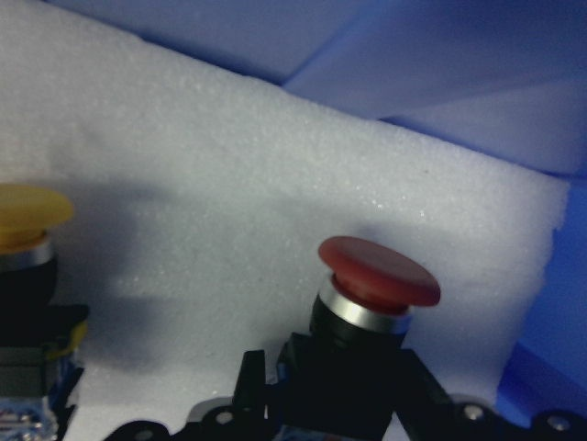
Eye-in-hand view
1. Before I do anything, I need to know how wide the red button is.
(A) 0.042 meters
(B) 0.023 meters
(A) 0.042 meters
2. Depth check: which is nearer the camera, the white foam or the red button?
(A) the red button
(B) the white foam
(A) the red button
